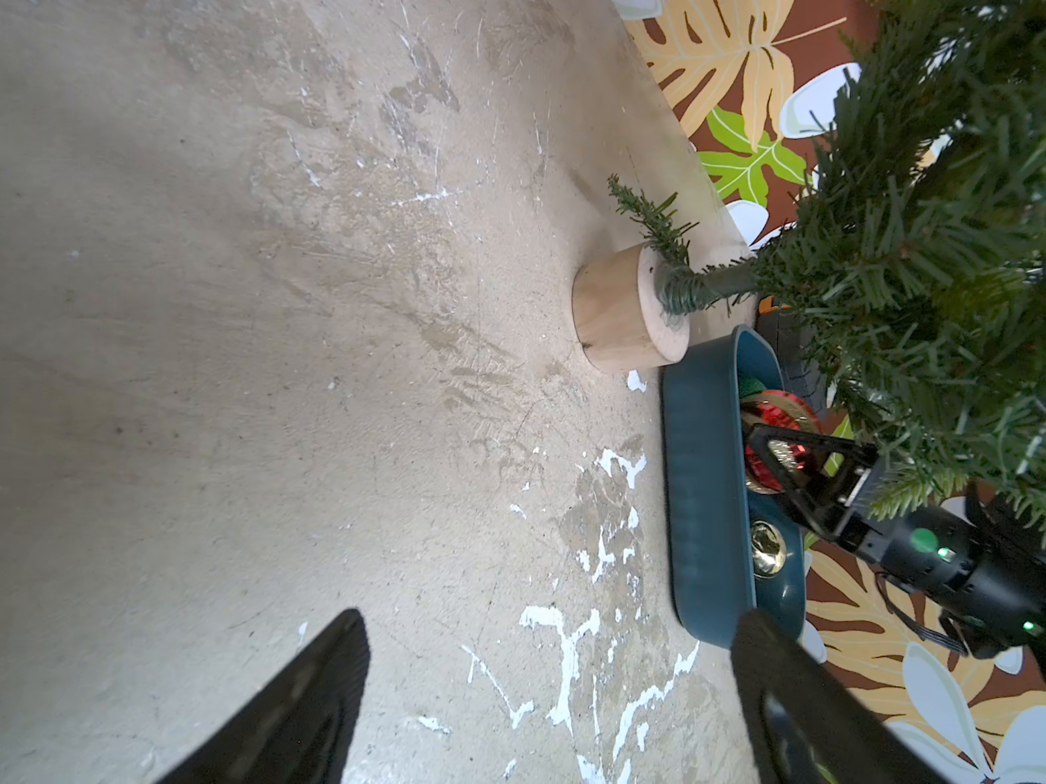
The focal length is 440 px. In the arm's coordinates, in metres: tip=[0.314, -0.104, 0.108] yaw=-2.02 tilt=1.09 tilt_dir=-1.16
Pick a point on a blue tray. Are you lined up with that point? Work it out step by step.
Blue tray: at (719, 589)
Where the gripper would land if lowered straight down: (338, 591)
Gap right in the picture ≈ 0.251 m
Gap up in the picture ≈ -0.023 m
Picture right, in the arm's axes = (cos(yaw), sin(yaw)) = (cos(-2.02), sin(-2.02)) = (-0.434, -0.901)
Picture up, in the arm's axes = (-sin(yaw), cos(yaw)) = (0.901, -0.434)
Move = gap right * picture right + gap up * picture up = 0.251 * (-0.434, -0.901) + (-0.023) * (0.901, -0.434) = (-0.130, -0.216) m
New position = tip + move = (0.314, -0.104) + (-0.130, -0.216) = (0.184, -0.320) m
Length of the move = sqrt((-0.130)^2 + (-0.216)^2) = 0.252 m
Lined up (within 0.02 m)? 0.252 >= 0.02, so no
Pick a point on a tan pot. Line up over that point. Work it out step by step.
Tan pot: at (627, 333)
Where the gripper would land if lowered straight down: (338, 591)
Gap right in the picture ≈ 0.142 m
Gap up in the picture ≈ 0.124 m
Picture right, in the arm's axes = (cos(yaw), sin(yaw)) = (cos(-2.02), sin(-2.02)) = (-0.434, -0.901)
Picture up, in the arm's axes = (-sin(yaw), cos(yaw)) = (0.901, -0.434)
Move = gap right * picture right + gap up * picture up = 0.142 * (-0.434, -0.901) + 0.124 * (0.901, -0.434) = (0.050, -0.182) m
New position = tip + move = (0.314, -0.104) + (0.050, -0.182) = (0.364, -0.286) m
Length of the move = sqrt(0.050^2 + (-0.182)^2) = 0.189 m
Lined up already (within 0.02 m)? 0.189 >= 0.02, so no
